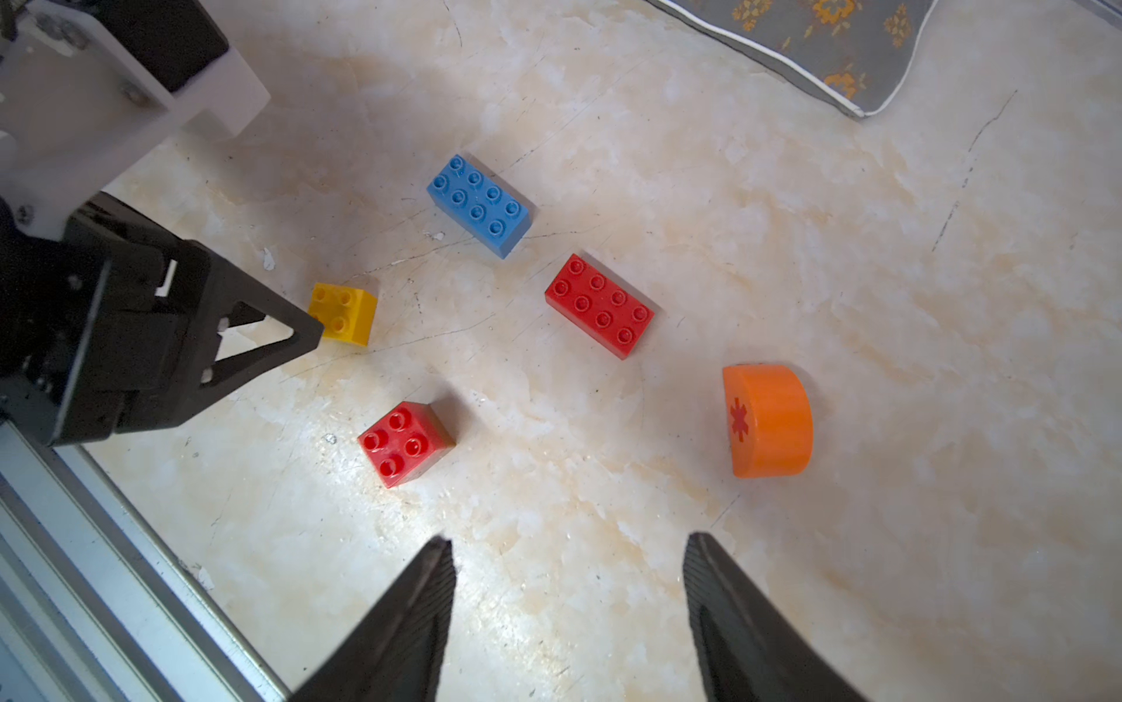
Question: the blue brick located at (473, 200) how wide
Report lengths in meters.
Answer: Around 0.034 meters.

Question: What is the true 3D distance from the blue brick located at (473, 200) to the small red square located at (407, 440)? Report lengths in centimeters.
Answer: Around 14.8 centimeters.

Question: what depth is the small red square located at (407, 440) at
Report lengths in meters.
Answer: Around 0.211 meters.

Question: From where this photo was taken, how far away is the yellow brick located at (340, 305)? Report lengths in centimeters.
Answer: Around 24.9 centimeters.

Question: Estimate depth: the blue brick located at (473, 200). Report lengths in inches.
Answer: Around 10.3 inches.

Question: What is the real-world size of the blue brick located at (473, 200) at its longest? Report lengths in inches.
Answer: Around 2.6 inches.

